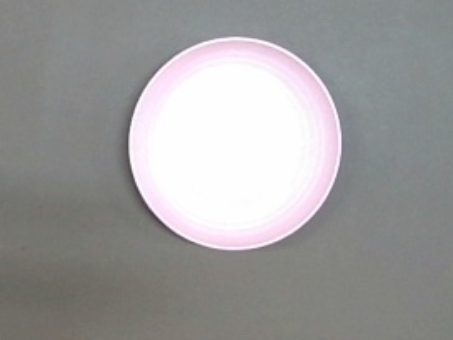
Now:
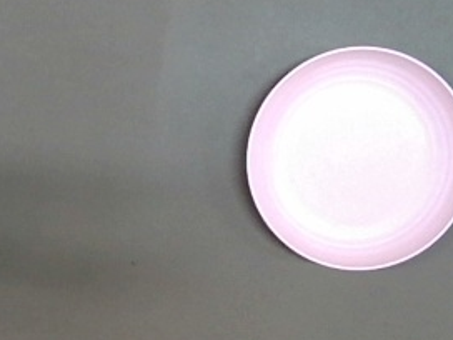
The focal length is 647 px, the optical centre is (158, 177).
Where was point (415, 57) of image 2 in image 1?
[287, 49]
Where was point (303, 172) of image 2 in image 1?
[185, 157]
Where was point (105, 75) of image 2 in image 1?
out of view
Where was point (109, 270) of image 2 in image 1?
[0, 256]
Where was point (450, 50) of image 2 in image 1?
[319, 43]
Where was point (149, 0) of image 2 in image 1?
out of view
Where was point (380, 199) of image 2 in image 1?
[257, 182]
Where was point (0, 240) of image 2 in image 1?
out of view
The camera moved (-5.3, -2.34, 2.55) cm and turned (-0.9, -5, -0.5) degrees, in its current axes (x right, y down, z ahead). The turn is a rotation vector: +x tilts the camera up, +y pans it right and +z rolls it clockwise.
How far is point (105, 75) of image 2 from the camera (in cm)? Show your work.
In image 1: out of view, so can't triangulate
Estimated depth ≈ 60.0 cm
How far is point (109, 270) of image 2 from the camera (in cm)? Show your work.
In image 1: (0, 256)
Lens distortion: small
Without the rotation = (0, 256) rotated by (0.9, 5, 0.5) degrees = (58, 243)
Disparity in x = 58 − 109 = -51 px
Pixels from centre = 58 − 158 = -100 px
Depth = (focal length × move right − pixels from centre × move ahead) ÷ disparity = (647 × (-5.3) − (-100) × 2.55) ÷ (-51) = (-3429.1 − (-255)) ÷ (-51) = -3174.1 ÷ (-51) = 62.2 cm
